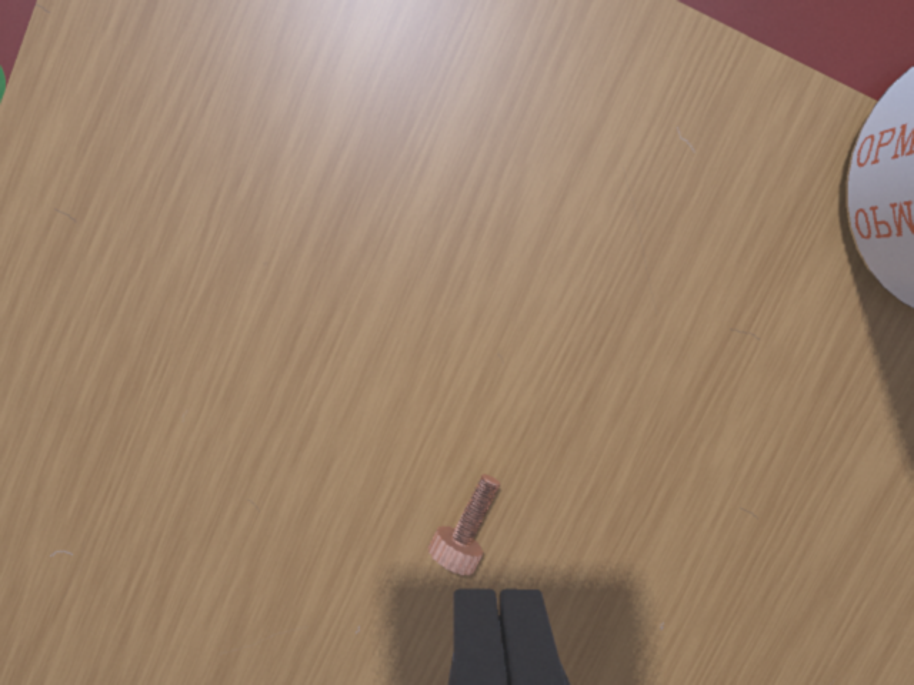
closest to fingertips? the bolt near (459,540) / the surface at (699,640)

the bolt near (459,540)

I need the offset from my fingertips to the surface at (2,257) along my own left/right, up/down and forward/back axes. In cm, please. No need to be exact.

left 13 cm / up 8 cm / forward 4 cm

How far must you still advance to be level with the surface at (77,587), in cm? No need to be exact.

approx. 3 cm

Where does the surface at (77,587) sit, left or right, with respect to the gripper?

left

